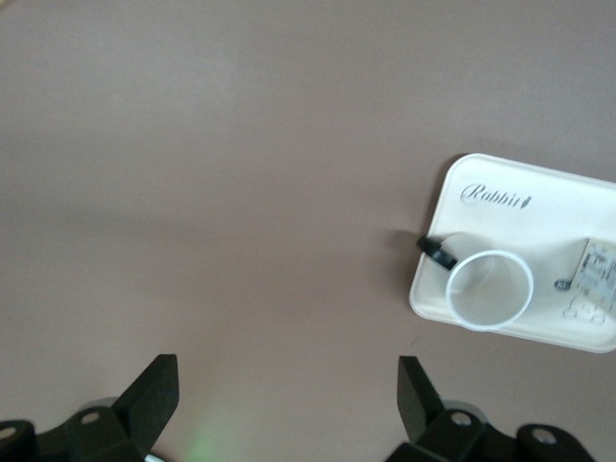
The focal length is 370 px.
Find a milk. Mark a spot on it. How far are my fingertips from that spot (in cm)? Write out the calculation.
Where the fingertips would meet: pixel (287, 376), depth: about 16.4 cm
Milk: pixel (599, 274), depth: about 45.0 cm
Ahead = object depth - fingertip depth = 45.0 - 16.4 = 28.6 cm
Right of the fingertips: about 36.1 cm
Down from the fingertips: about -1.4 cm
Total distance = sqrt(ahead^2 + right^2 + down^2) = sqrt(28.6^2 + 36.1^2 + (-1.4)^2) = 46.1 cm
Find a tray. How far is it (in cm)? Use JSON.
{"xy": [539, 196], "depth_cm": 46.3}
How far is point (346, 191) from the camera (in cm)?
46.9
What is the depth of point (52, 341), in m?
0.535
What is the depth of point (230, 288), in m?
0.507
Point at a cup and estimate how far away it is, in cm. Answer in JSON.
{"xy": [488, 288], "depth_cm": 47.9}
